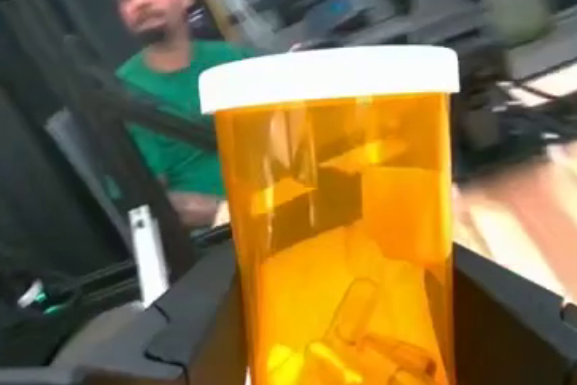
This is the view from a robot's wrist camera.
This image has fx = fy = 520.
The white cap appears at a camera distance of 7 cm.
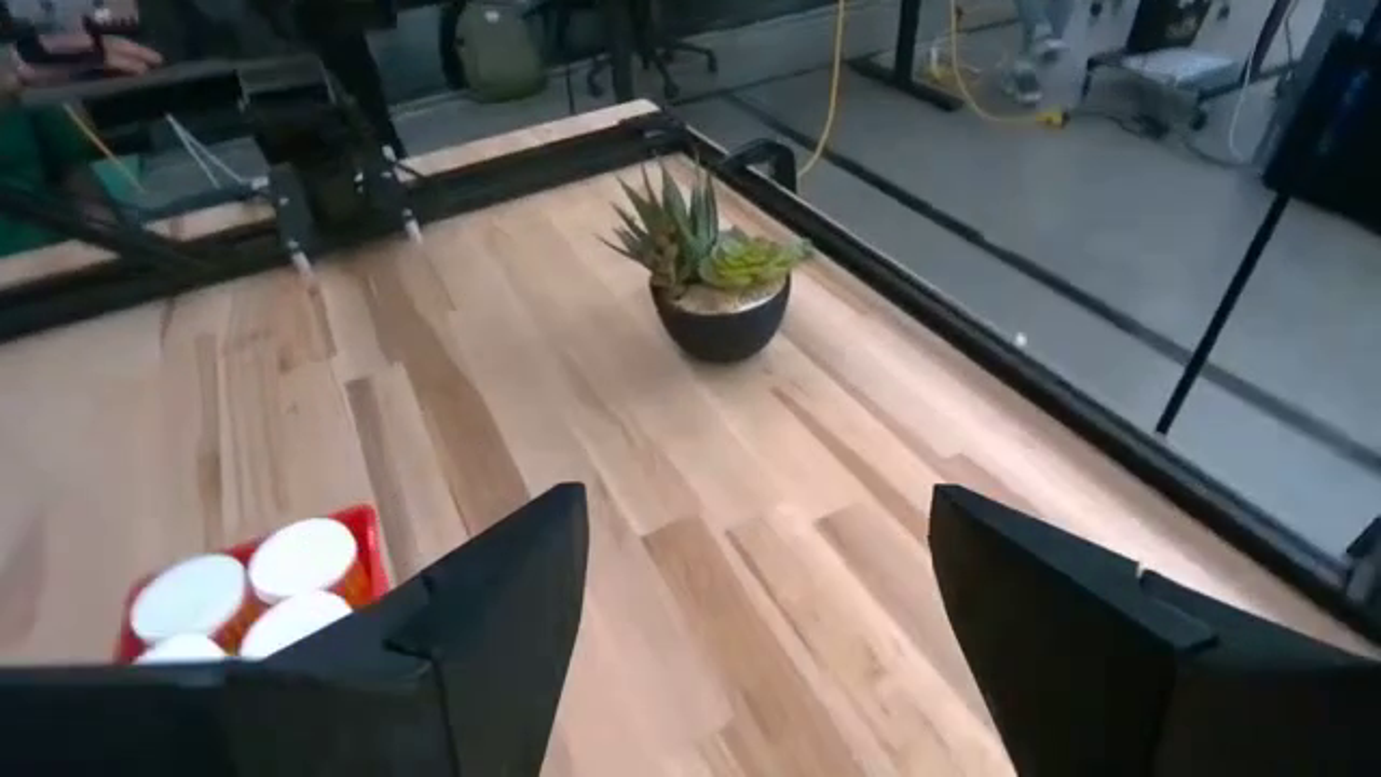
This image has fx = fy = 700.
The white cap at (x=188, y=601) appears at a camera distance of 31 cm.
